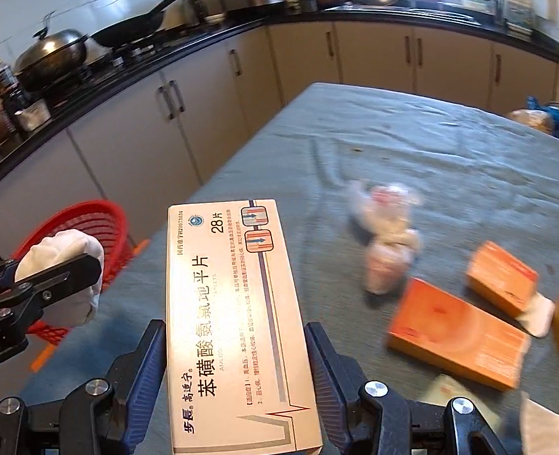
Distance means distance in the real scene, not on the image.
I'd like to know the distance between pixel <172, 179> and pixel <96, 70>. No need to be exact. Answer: 57 cm
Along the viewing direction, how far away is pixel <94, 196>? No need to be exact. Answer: 79 cm
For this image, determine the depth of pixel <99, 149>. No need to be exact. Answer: 77 cm
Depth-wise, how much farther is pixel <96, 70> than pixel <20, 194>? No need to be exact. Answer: 39 cm
